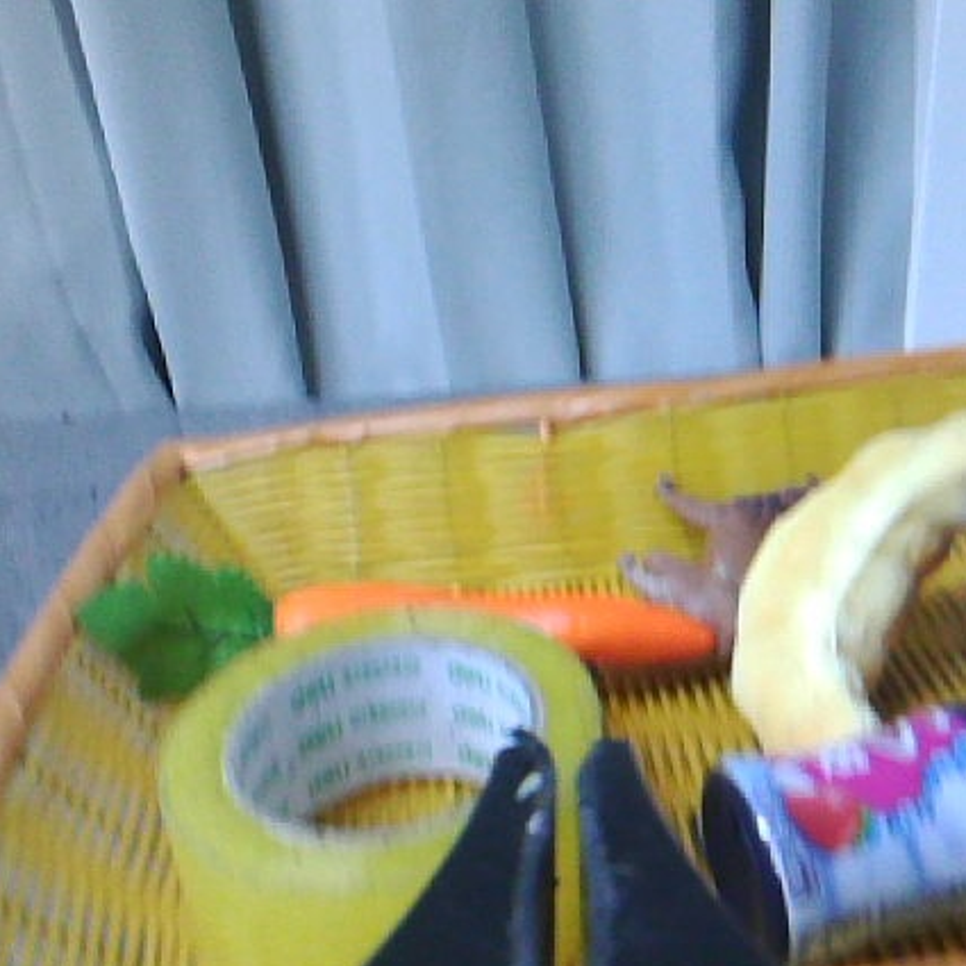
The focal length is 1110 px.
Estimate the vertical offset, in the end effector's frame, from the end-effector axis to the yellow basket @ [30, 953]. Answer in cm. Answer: down by 10.7 cm
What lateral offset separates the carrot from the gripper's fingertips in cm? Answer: right by 2.4 cm
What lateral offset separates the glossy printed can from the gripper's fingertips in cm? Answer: right by 8.8 cm
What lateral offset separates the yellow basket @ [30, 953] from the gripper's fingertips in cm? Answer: left by 11.5 cm
